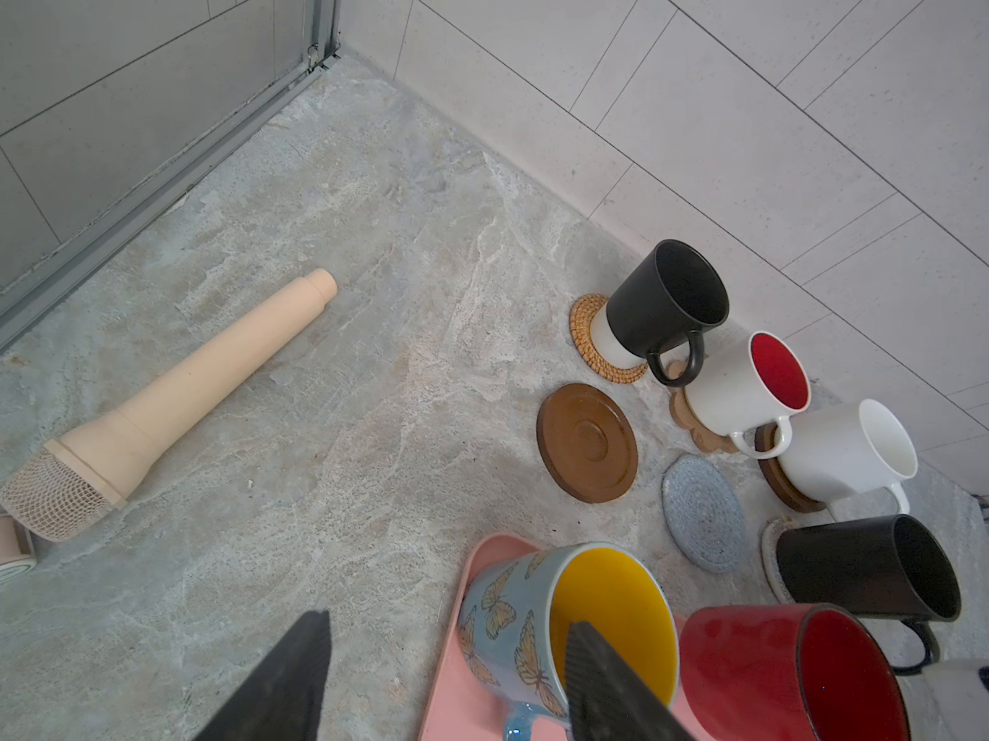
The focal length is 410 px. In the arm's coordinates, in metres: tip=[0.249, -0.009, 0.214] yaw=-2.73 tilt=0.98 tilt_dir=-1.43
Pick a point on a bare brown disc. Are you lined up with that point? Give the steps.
Bare brown disc: pixel (586, 443)
Spot straight below the gripper: (322, 624)
Gap right in the image ~ 0.228 m
Gap up in the image ~ 0.139 m
Image right, in the arm's axes = (cos(yaw), sin(yaw)) = (cos(-2.73), sin(-2.73)) = (-0.916, -0.400)
Image up, in the arm's axes = (-sin(yaw), cos(yaw)) = (0.400, -0.916)
Move = gap right * image right + gap up * image up = 0.228 * (-0.916, -0.400) + 0.139 * (0.400, -0.916) = (-0.153, -0.219) m
Goal = tip + move = (0.249, -0.009) + (-0.153, -0.219) = (0.096, -0.228) m
Length of the move = sqrt((-0.153)**2 + (-0.219)**2) = 0.267 m
Lined up (within 0.02 m)? 0.267 >= 0.02, so no
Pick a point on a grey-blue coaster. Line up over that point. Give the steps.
Grey-blue coaster: pixel (703, 514)
Spot straight below the gripper: (322, 624)
Gap right in the image ~ 0.366 m
Gap up in the image ~ 0.087 m
Image right, in the arm's axes = (cos(yaw), sin(yaw)) = (cos(-2.73), sin(-2.73)) = (-0.916, -0.400)
Image up, in the arm's axes = (-sin(yaw), cos(yaw)) = (0.400, -0.916)
Move = gap right * image right + gap up * image up = 0.366 * (-0.916, -0.400) + 0.087 * (0.400, -0.916) = (-0.300, -0.226) m
Goal = tip + move = (0.249, -0.009) + (-0.300, -0.226) = (-0.051, -0.235) m
Length of the move = sqrt((-0.300)**2 + (-0.226)**2) = 0.376 m
Already lined up (within 0.02 m)? 0.376 >= 0.02, so no
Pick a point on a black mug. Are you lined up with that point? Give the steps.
Black mug: pixel (663, 297)
Spot straight below the gripper: (322, 624)
Gap right in the image ~ 0.250 m
Gap up in the image ~ 0.235 m
Image right, in the arm's axes = (cos(yaw), sin(yaw)) = (cos(-2.73), sin(-2.73)) = (-0.916, -0.400)
Image up, in the arm's axes = (-sin(yaw), cos(yaw)) = (0.400, -0.916)
Move = gap right * image right + gap up * image up = 0.250 * (-0.916, -0.400) + 0.235 * (0.400, -0.916) = (-0.135, -0.315) m
Goal = tip + move = (0.249, -0.009) + (-0.135, -0.315) = (0.114, -0.324) m
Length of the move = sqrt((-0.135)**2 + (-0.315)**2) = 0.343 m
Lined up (within 0.02 m)? 0.343 >= 0.02, so no
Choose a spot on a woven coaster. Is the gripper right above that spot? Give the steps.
Woven coaster: pixel (583, 334)
Spot straight below the gripper: (322, 624)
Gap right in the image ~ 0.245 m
Gap up in the image ~ 0.259 m
Image right, in the arm's axes = (cos(yaw), sin(yaw)) = (cos(-2.73), sin(-2.73)) = (-0.916, -0.400)
Image up, in the arm's axes = (-sin(yaw), cos(yaw)) = (0.400, -0.916)
Move = gap right * image right + gap up * image up = 0.245 * (-0.916, -0.400) + 0.259 * (0.400, -0.916) = (-0.121, -0.335) m
Goal = tip + move = (0.249, -0.009) + (-0.121, -0.335) = (0.128, -0.344) m
Length of the move = sqrt((-0.121)**2 + (-0.335)**2) = 0.356 m
Lined up (within 0.02 m)? 0.356 >= 0.02, so no
